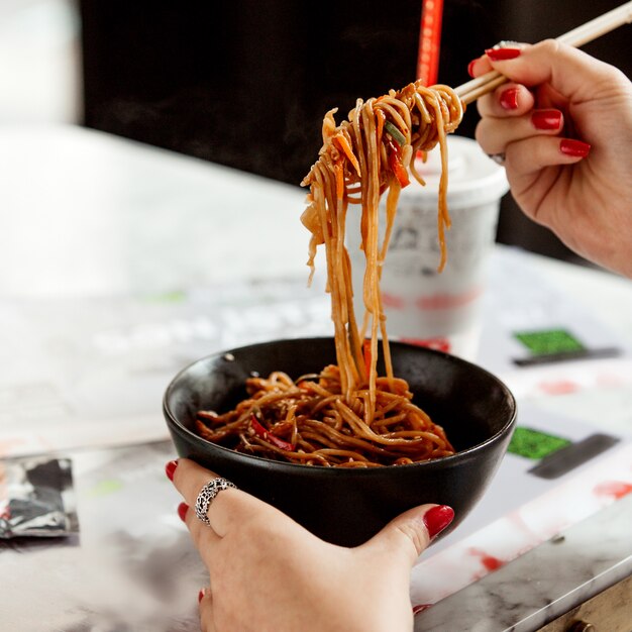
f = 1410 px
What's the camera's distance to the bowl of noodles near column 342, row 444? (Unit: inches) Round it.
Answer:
24 in.
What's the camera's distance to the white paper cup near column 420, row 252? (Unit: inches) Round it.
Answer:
29 in.
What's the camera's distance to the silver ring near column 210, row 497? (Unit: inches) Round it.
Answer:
22 in.
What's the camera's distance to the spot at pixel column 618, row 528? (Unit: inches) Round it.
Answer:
25 in.
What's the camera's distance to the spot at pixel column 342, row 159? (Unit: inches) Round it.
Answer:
24 in.
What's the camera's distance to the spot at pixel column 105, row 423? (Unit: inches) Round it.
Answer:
29 in.
